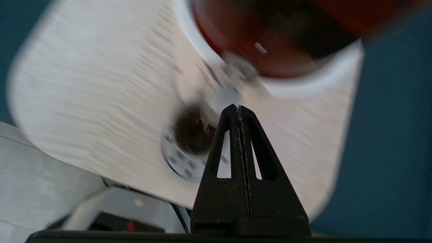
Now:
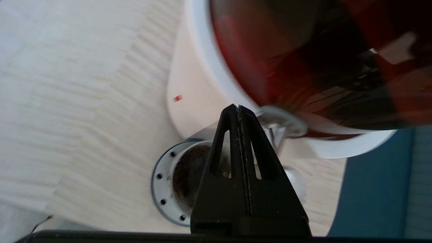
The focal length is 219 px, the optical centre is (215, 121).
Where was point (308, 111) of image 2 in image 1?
[250, 54]
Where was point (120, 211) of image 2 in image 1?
[140, 170]
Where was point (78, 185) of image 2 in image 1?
[108, 148]
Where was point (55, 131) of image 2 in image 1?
[90, 107]
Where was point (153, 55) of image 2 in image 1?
[164, 46]
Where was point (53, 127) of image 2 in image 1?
[88, 104]
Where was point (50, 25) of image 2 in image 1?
[85, 27]
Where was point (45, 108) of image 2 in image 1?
[82, 90]
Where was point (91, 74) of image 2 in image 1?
[116, 63]
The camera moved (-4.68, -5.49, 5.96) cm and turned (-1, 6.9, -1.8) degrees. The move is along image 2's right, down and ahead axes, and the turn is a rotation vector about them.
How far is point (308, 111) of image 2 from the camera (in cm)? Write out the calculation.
In image 1: (250, 54)
Lens distortion: small
Without the rotation = (250, 54) rotated by (1, -6.9, 1.8) degrees = (226, 51)
Shift in x = 226 - 308 = -82 px
Pixels from centre = 226 - 215 = 11 px
Depth = (focal length * move right - pixels from centre * move ahead) / shift = (219 * (-4.68) - 11 * 5.96) / (-82) = (-1024.92 - 65.56) / (-82) = -1090.48 / (-82) = 13.3 cm
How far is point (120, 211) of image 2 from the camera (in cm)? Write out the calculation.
In image 1: (140, 170)
Lens distortion: small
Without the rotation = (140, 170) rotated by (1, -6.9, 1.8) degrees = (108, 165)
Shift in y = 165 - 211 = -46 px
Pixels from centre = 165 - 121 = 44 px
Depth = (focal length * move down - pixels from centre * move ahead) / shift = (219 * (-5.49) - 44 * 5.96) / (-46) = (-1202.31 - 262.24) / (-46) = -1464.55 / (-46) = 31.8 cm
